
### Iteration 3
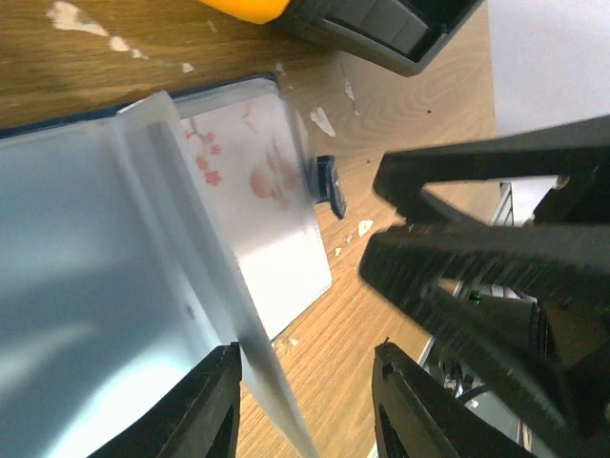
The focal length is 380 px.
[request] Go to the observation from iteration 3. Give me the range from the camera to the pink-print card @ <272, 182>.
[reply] 15.0cm

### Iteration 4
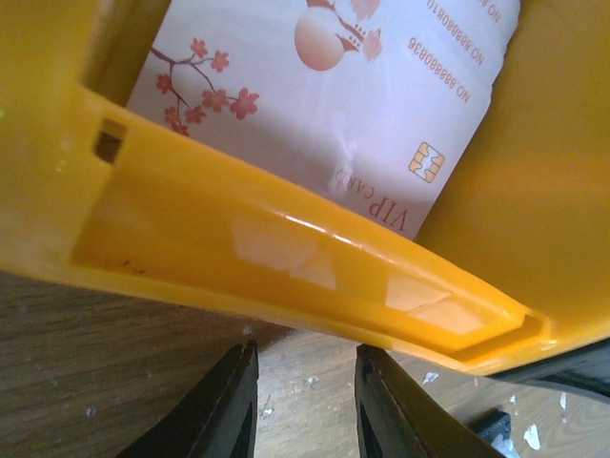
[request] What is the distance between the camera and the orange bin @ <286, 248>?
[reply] 5.6cm

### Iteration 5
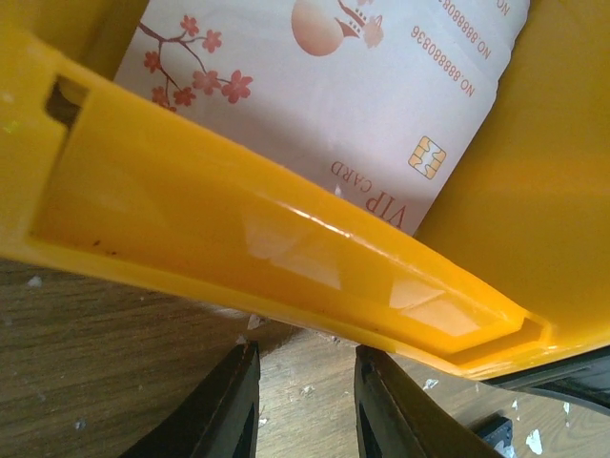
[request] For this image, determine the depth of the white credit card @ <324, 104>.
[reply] 8.5cm
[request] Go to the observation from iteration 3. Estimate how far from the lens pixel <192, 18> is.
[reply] 12.8cm
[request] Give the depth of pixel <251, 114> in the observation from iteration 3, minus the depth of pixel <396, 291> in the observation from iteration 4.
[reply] 7.0cm
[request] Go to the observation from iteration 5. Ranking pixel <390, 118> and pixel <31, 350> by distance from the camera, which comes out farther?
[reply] pixel <390, 118>
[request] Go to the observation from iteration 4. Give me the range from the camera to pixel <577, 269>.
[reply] 8.2cm
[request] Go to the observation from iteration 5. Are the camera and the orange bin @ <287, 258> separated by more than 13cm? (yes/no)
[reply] no
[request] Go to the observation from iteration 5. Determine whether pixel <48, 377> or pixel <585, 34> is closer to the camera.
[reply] pixel <48, 377>
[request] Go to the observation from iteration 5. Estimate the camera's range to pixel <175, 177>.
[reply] 4.6cm
